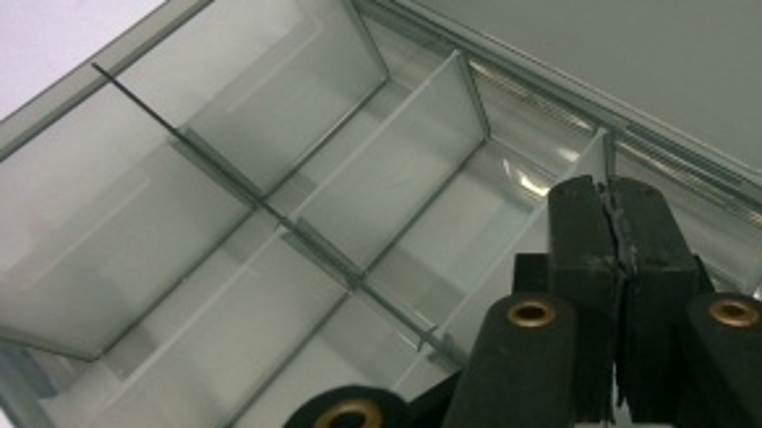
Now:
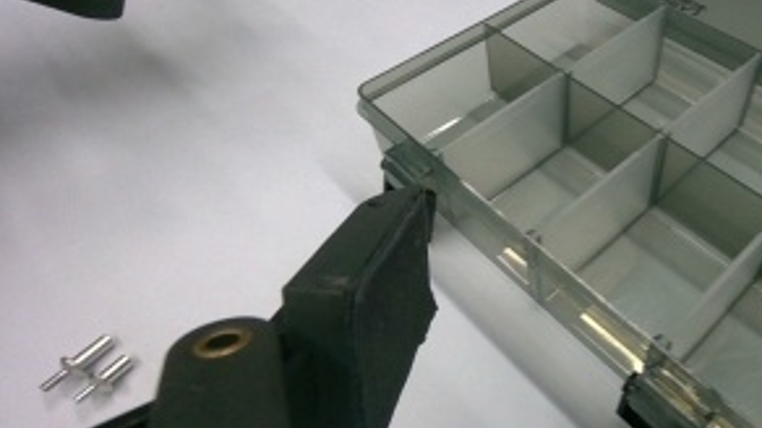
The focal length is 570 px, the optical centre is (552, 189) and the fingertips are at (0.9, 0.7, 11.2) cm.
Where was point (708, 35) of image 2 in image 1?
[404, 24]
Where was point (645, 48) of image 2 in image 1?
[350, 42]
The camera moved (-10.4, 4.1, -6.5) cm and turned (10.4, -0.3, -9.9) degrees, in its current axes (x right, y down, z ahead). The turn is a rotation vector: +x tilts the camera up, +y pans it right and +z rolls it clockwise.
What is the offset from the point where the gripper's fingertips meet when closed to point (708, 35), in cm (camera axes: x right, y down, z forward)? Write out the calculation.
Same point in image 1: (404, 24)
Lens distortion: small
Without the rotation = (404, 24) rotated by (-10.4, 0.3, 9.9) degrees = (433, 110)
Shift in x = 433 - 708 = -275 px
Pixels from centre = 433 - 552 = -119 px
Depth = (focal length * move right - pixels from centre * move ahead) / shift = (570 * (-10.4) - (-119) * (-6.5)) / (-275) = (-5928 - 773.5) / (-275) = -6701.5 / (-275) = 24.4 cm
Right of the camera = (x - centre x) * depth / focal length = (708 - 552) * 24.4 / 570 = 6.7 cm
Down from the camera = (y - centre y) * depth / focal length = (35 - 189) * 24.4 / 570 = -6.6 cm
Offset = (right, down, depth) - fingertips = (6.7, -6.6, 24.4) - (0.9, 0.7, 11.2) = (5.8, -7.3, 13.2) cm
Would closing now pinch that exact spot? no
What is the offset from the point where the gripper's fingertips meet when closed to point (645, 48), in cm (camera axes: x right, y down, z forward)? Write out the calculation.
Same point in image 1: (350, 42)
Lens distortion: small
Without the rotation = (350, 42) rotated by (-10.4, 0.3, 9.9) degrees = (379, 117)
Shift in x = 379 - 645 = -266 px
Pixels from centre = 379 - 552 = -173 px
Depth = (focal length * move right - pixels from centre * move ahead) / shift = (570 * (-10.4) - (-173) * (-6.5)) / (-266) = (-5928 - 1124.5) / (-266) = -7052.5 / (-266) = 26.5 cm
Right of the camera = (x - centre x) * depth / focal length = (645 - 552) * 26.5 / 570 = 4.3 cm
Down from the camera = (y - centre y) * depth / focal length = (48 - 189) * 26.5 / 570 = -6.6 cm
Offset = (right, down, depth) - fingertips = (4.3, -6.6, 26.5) - (0.9, 0.7, 11.2) = (3.4, -7.3, 15.3) cm
Would closing now pinch that exact spot? no
